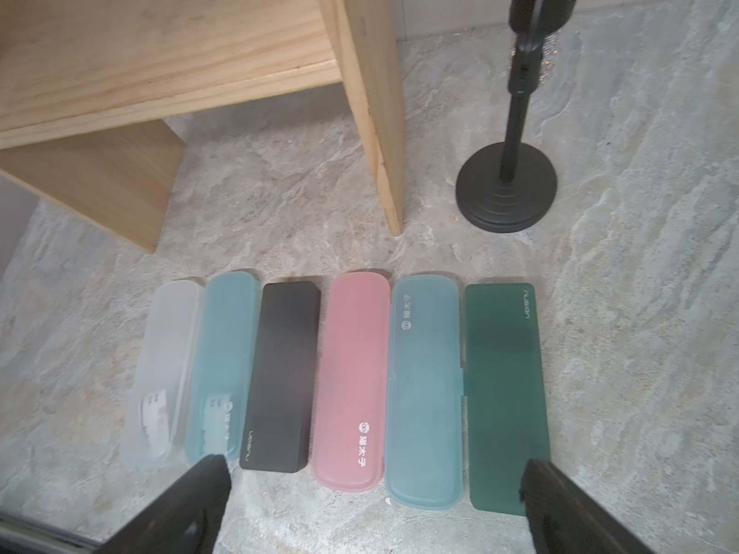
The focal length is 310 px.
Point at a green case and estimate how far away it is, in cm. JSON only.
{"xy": [508, 439], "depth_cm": 28.6}
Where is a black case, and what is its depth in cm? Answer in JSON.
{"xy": [283, 372], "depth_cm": 35.9}
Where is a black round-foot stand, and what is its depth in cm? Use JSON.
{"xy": [502, 206], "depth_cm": 36.0}
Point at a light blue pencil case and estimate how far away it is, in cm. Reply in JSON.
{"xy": [231, 303], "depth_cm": 41.6}
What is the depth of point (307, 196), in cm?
45.1
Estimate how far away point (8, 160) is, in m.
0.32
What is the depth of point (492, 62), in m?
0.45
